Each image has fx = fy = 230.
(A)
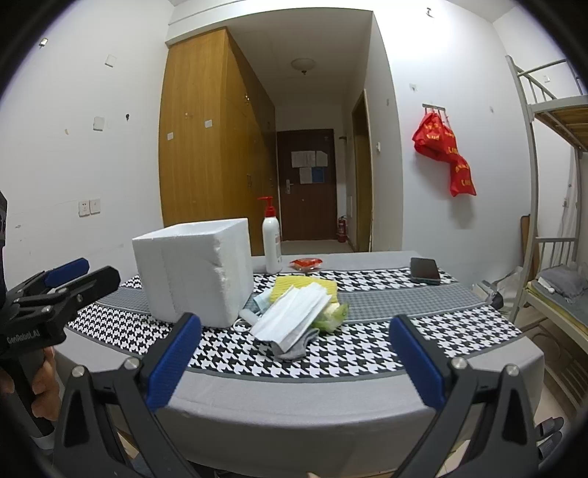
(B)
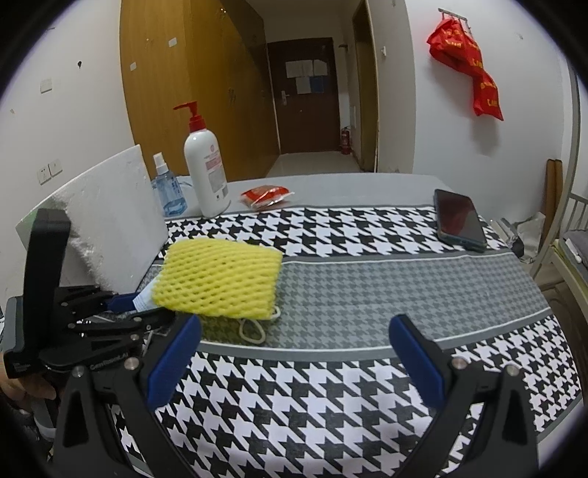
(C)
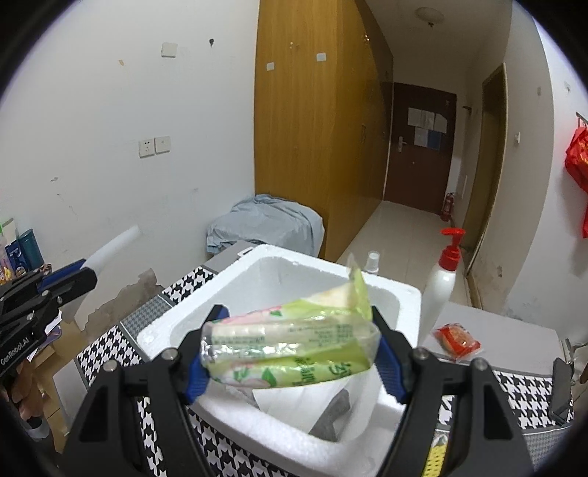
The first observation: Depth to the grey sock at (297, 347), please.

Depth: 11.0 inches.

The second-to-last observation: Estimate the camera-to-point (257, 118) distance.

That's 93.1 inches.

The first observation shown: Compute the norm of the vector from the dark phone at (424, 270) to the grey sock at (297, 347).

The distance is about 15.9 inches.

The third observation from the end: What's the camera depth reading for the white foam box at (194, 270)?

Maybe 12.7 inches.

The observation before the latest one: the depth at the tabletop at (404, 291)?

Its depth is about 7.7 inches.

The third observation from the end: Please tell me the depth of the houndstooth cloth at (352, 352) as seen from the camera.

The houndstooth cloth at (352, 352) sits about 10.9 inches away.

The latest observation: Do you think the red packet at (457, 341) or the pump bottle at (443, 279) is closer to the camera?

Pretty sure it's the pump bottle.

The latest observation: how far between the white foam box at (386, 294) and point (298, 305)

Around 4.8 inches, point to point.

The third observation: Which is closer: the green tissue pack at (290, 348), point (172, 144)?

The green tissue pack at (290, 348) is closer to the camera.

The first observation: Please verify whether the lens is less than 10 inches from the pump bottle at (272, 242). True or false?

False

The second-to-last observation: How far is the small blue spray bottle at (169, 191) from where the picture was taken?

Roughly 14.7 inches.

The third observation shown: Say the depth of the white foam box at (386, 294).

Its depth is about 7.4 inches.

